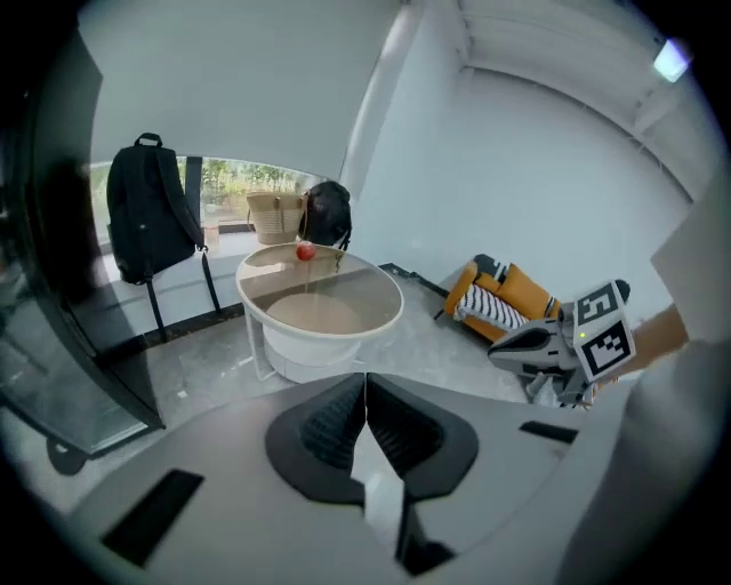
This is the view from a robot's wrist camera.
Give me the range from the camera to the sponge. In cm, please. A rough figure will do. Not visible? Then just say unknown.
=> unknown
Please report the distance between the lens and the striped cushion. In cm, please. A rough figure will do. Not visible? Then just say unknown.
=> 117
